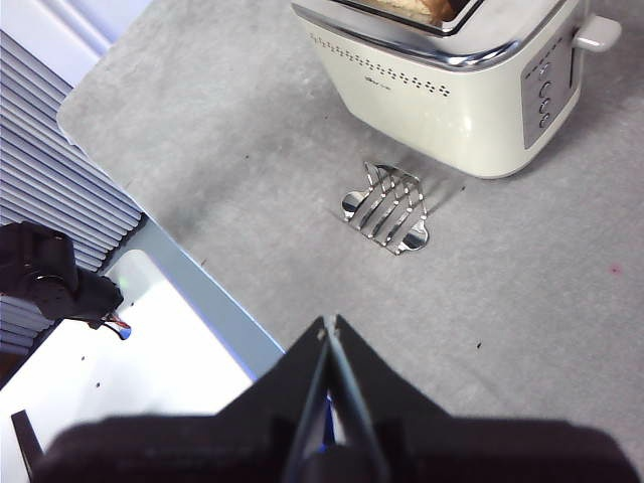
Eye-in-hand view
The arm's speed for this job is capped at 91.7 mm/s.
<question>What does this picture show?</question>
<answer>A wrist camera looks down at a grey countertop holding a cream toaster with bread in it and a small shiny metal rack, with dark gripper fingers at the bottom edge.</answer>
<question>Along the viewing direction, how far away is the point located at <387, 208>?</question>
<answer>0.501 m</answer>
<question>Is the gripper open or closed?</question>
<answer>It looks closed.</answer>
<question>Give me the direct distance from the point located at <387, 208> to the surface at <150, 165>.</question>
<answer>0.392 m</answer>
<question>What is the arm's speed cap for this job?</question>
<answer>The arm's speed is capped at 91.7 mm/s.</answer>
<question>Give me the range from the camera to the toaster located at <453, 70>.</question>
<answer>0.330 m</answer>
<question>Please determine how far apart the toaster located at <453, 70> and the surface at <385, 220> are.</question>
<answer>0.197 m</answer>
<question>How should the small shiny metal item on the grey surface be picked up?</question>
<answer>Grip it gently by its thin metal bars and lift it straight up.</answer>
